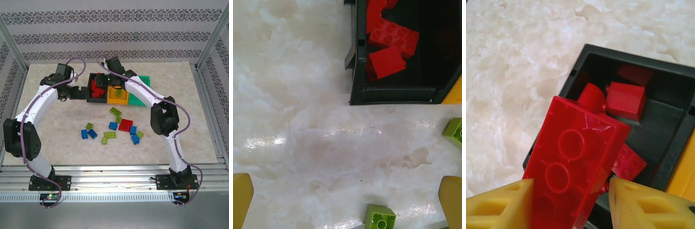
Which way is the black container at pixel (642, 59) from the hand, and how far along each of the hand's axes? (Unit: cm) It's 6.3 centimeters right, 4.6 centimeters up and 10.2 centimeters forward.
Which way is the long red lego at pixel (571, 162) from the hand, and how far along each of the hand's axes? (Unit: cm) It's 0.1 centimeters left, 1.9 centimeters up and 0.4 centimeters back.
